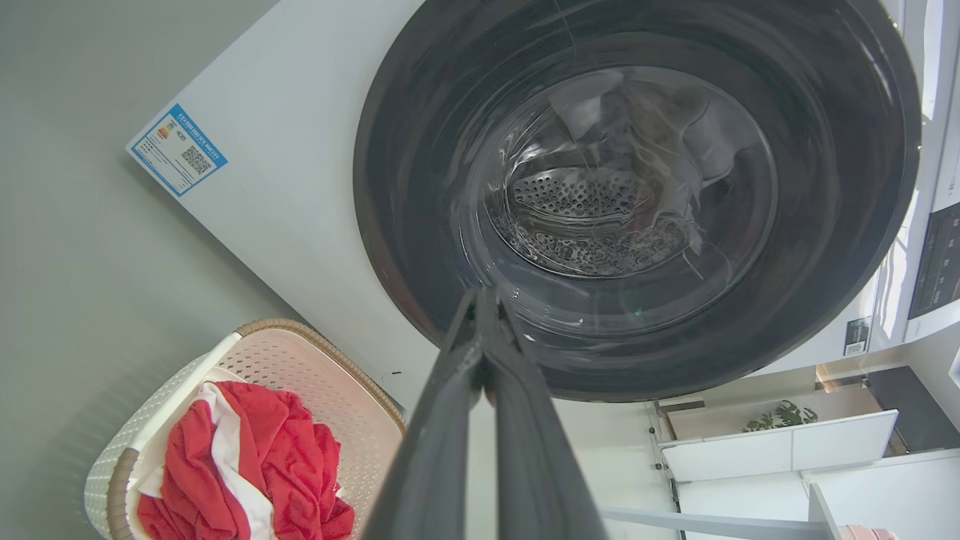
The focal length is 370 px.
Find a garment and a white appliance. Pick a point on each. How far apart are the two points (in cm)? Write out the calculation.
Garment: at (241, 486), depth ≈ 36.1 cm
White appliance: at (268, 107), depth ≈ 35.5 cm
Gap in the image plane ≈ 38.0 cm
Depth gap = 36.1 − 35.5 = 0.6 cm
Distance = √(gap in the image plane² + depth gap²) = √(38.0² + 0.6²) = 38.0 cm
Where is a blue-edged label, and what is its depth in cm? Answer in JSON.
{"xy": [175, 151], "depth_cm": 41.0}
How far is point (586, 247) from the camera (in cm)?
43.9
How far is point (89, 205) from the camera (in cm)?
37.6
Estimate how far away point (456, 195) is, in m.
0.378
